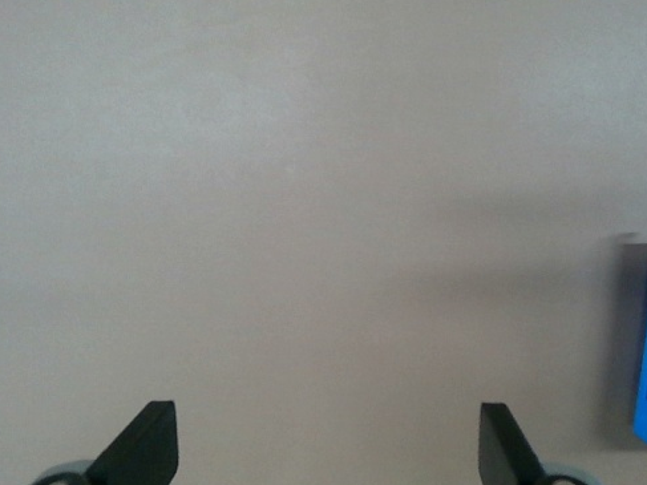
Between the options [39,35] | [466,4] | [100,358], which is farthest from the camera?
[100,358]

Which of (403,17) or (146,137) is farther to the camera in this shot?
(146,137)

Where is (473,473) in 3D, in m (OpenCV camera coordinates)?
(0.180, 0.277, 0.601)

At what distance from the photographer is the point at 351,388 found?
1.962 feet

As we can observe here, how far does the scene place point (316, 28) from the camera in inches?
21.03

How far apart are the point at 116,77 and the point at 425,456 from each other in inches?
21.69

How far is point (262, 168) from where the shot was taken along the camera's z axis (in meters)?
0.565

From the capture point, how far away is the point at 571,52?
0.512 m

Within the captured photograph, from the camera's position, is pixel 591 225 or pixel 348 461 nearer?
pixel 591 225

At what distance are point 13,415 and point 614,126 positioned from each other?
30.03 inches

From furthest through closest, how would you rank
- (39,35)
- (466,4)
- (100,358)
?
(100,358) > (39,35) > (466,4)

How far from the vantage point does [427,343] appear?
58.0 centimetres

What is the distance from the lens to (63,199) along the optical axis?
0.591 meters

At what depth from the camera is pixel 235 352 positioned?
0.603 meters

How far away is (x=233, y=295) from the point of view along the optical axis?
0.592m

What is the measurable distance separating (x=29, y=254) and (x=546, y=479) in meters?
0.627

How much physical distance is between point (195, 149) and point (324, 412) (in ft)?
1.094

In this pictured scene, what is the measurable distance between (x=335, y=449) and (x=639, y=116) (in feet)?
1.657

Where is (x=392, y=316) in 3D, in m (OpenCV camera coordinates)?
(0.079, 0.084, 0.579)

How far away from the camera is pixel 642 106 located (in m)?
0.513

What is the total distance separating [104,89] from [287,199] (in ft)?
0.746

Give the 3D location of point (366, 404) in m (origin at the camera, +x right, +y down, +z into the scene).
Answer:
(0.051, 0.190, 0.600)
